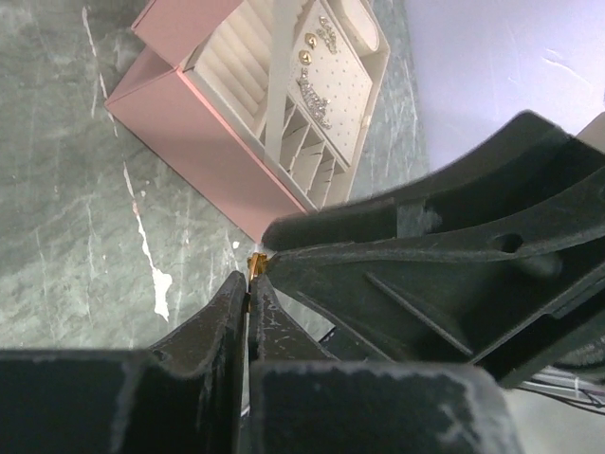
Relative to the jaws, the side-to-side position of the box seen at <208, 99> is 2.8 centimeters left.
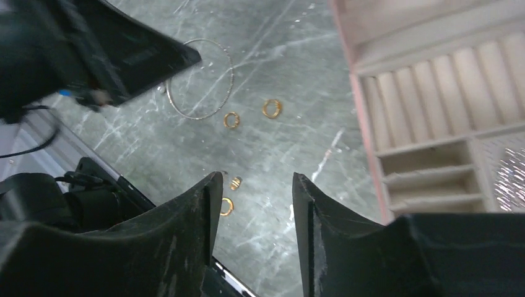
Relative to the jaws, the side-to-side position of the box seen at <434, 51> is 12.7 centimeters right.
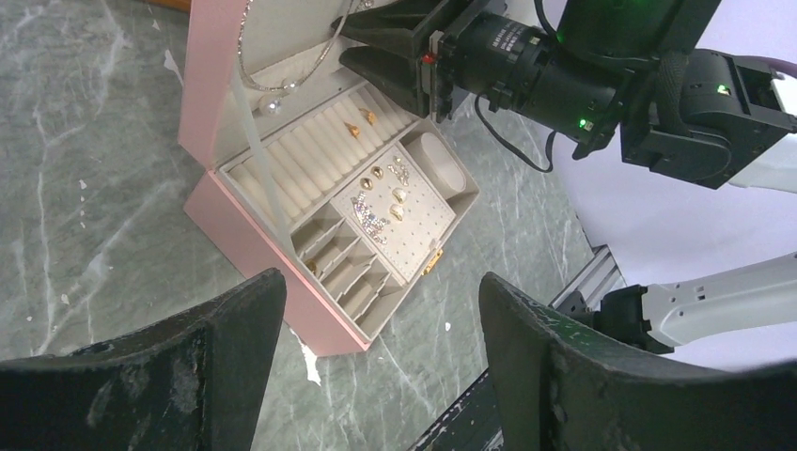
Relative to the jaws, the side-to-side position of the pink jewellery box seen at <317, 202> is 6.0 centimeters left.
